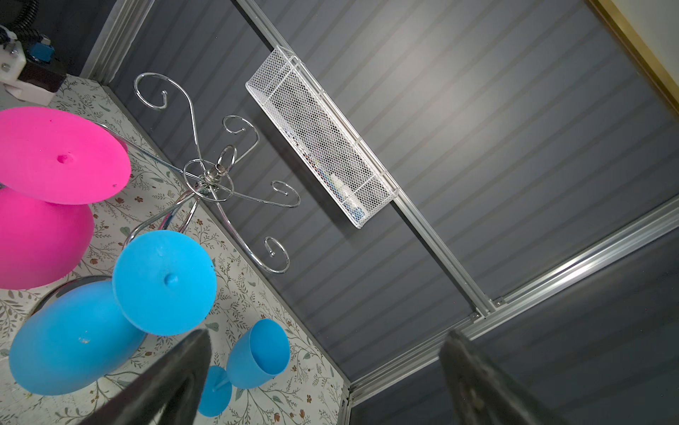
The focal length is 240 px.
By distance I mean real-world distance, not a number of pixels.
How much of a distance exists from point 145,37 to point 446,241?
99.5 cm

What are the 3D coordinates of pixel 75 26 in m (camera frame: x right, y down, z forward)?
(-0.645, -0.436, 0.609)

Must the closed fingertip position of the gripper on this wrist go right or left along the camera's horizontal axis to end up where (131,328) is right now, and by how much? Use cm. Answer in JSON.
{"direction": "left", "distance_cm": 16.3}

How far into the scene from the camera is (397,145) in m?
0.59

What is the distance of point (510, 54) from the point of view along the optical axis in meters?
0.50

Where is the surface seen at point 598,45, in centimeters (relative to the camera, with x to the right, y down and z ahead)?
(53.3, -29.5, 46.6)

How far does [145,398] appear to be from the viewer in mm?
63

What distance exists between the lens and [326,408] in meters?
0.60

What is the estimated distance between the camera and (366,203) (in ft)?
1.73

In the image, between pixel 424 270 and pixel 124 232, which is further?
pixel 424 270

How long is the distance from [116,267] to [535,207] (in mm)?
732

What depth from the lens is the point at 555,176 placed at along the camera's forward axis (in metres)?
0.53

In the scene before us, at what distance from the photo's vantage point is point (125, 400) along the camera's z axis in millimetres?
61

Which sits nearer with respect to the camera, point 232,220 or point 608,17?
point 608,17

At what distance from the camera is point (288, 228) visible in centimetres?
70.6

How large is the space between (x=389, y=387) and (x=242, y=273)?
51.9cm

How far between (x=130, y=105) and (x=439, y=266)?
1021 millimetres

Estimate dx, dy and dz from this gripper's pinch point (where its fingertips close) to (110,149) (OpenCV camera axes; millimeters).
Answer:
(-180, -96, 105)

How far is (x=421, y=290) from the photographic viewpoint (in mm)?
649

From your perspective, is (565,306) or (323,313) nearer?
(565,306)

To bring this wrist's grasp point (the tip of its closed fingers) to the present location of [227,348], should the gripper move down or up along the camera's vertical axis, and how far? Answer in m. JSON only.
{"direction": "down", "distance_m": 0.230}

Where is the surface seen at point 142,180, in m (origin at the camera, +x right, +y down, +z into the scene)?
(-0.469, -0.064, 0.608)

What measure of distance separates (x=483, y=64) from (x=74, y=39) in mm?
1022

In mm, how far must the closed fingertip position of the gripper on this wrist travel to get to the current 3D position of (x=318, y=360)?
691

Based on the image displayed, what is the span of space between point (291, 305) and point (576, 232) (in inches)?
29.58
